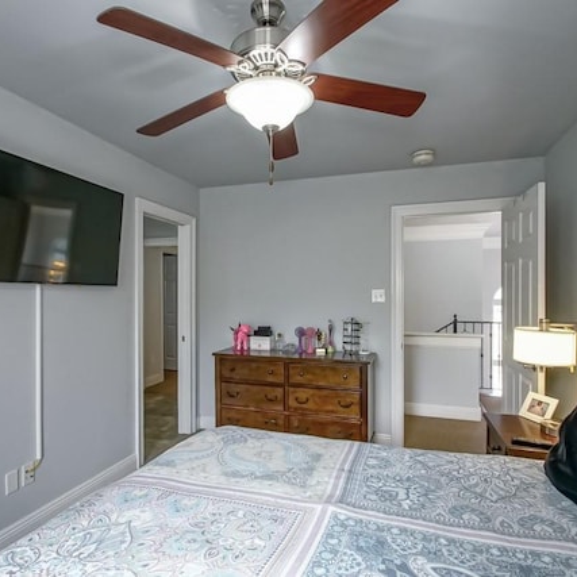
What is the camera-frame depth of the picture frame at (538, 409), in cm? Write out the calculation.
Opposite edges: (523, 402), (554, 413)
Real size across the line of sight ≈ 17.0 cm
Size in the image = √((554 − 523)² + (413 − 402)²) = 33 px
Focal length ≈ 420 px
Distance = focal length × real size ÷ size in the image = 420 × 17.0 ÷ 33 = 216.4 cm
